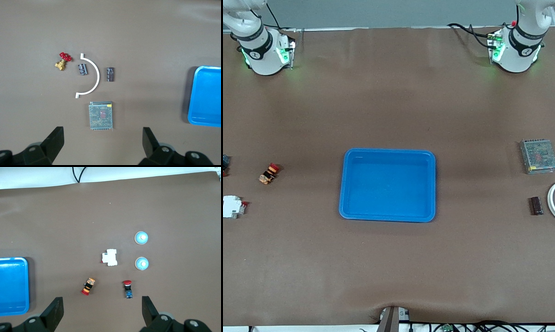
Would the perforated metal box at pixel (101,115) remain out ahead of the end effector after it moves 0.3 meters forward? Answer: yes
Does the perforated metal box at pixel (101,115) lie on the left-hand or right-hand side of the gripper? Answer: left
